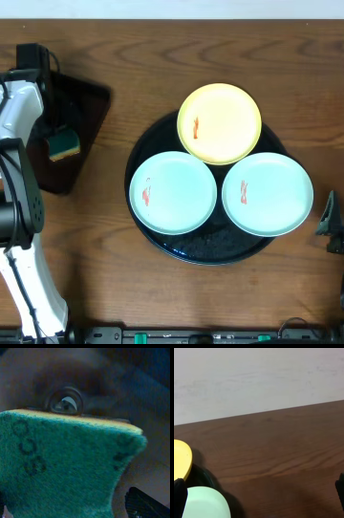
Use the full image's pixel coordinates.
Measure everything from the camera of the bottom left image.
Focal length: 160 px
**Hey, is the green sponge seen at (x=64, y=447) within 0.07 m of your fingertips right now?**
Yes

